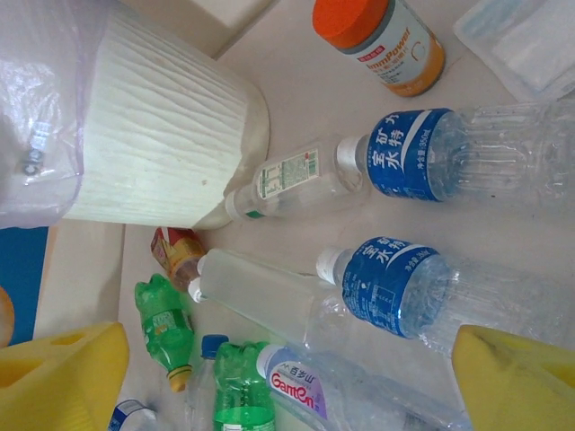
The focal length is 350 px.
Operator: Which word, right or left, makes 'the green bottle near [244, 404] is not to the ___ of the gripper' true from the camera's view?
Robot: Right
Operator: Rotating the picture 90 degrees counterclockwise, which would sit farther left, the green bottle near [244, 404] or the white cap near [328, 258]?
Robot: The white cap
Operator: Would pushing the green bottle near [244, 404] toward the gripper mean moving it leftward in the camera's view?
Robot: No
